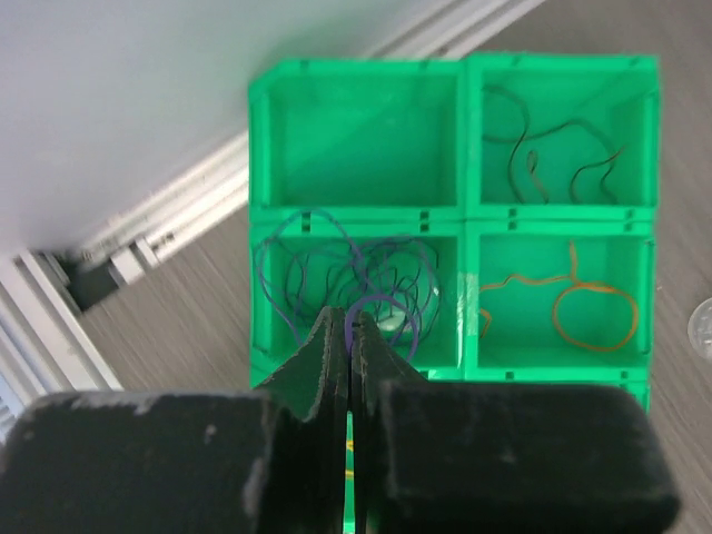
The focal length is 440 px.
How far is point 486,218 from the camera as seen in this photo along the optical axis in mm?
319

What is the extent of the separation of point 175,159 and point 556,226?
335 millimetres

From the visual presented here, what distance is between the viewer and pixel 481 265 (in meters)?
0.400

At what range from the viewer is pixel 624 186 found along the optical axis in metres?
0.378

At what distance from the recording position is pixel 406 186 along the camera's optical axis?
1.313 ft

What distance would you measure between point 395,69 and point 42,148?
24.8cm

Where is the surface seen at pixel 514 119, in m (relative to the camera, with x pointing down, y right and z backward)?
(-0.136, 0.143, -0.395)

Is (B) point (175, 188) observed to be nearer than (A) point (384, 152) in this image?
No

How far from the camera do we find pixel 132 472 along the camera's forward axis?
1.20 inches

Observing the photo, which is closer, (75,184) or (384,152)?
(75,184)

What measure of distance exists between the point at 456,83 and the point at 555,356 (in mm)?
232

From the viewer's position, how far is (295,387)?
3.28 inches

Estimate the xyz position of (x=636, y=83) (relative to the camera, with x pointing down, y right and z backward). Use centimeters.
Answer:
(-14.7, 22.2, -34.3)

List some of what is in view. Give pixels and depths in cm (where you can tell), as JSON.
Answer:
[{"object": "metal rail", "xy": [168, 217], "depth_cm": 42.7}, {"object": "orange-yellow cable", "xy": [595, 317]}]

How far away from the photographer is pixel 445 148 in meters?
0.373

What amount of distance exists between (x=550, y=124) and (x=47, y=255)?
49.3 centimetres

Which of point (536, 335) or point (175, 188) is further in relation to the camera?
point (175, 188)

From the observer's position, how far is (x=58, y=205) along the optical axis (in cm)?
35.6
